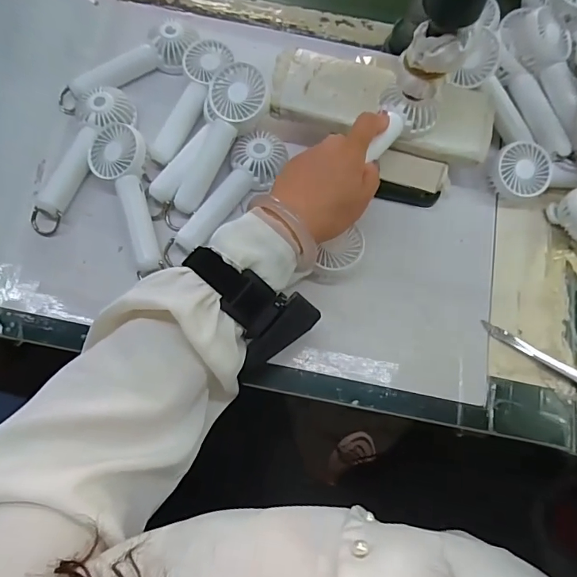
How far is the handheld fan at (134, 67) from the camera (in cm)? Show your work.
Edges: (67, 114), (196, 32)
True size ≈ 16.4 cm
Apparent size = √((196 - 67)² + (114 - 32)²) = 153 px
Focal length ≈ 440 px
Depth = focal length × true size / apparent size = 440 × 16.4 / 153 = 47.2 cm
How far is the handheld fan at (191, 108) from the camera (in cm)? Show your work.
Edges: (221, 42), (152, 160)
True size ≈ 14.3 cm
Apparent size = √((221 - 152)² + (160 - 42)²) = 137 px
Depth = focal length × true size / apparent size = 440 × 14.3 / 137 = 45.9 cm
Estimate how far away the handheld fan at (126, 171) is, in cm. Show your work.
Edges: (116, 122), (138, 276)
True size ≈ 14.9 cm
Apparent size = √((138 - 116)² + (276 - 122)²) = 156 px
Depth = focal length × true size / apparent size = 440 × 14.9 / 156 = 42.0 cm
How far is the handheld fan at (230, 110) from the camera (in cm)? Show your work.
Edges: (241, 62), (193, 212)
True size ≈ 15.5 cm
Apparent size = √((241 - 193)² + (212 - 62)²) = 157 px
Depth = focal length × true size / apparent size = 440 × 15.5 / 157 = 43.4 cm
